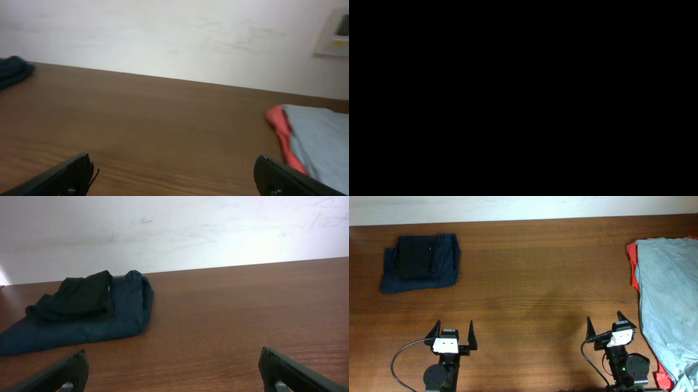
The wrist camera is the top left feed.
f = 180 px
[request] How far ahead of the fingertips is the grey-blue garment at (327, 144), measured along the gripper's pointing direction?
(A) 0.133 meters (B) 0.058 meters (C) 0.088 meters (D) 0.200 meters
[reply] D
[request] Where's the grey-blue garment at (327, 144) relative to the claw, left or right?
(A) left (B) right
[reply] B
